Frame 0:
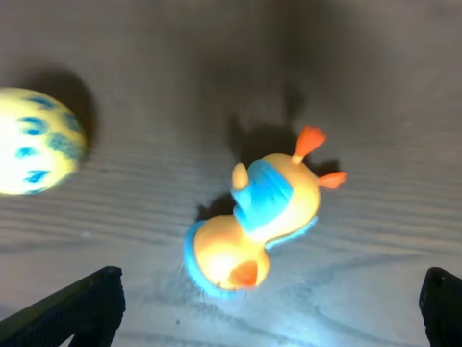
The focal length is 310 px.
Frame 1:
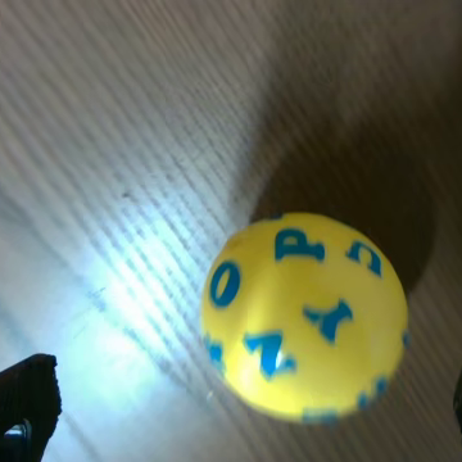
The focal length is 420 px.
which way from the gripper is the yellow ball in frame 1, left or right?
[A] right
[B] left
A
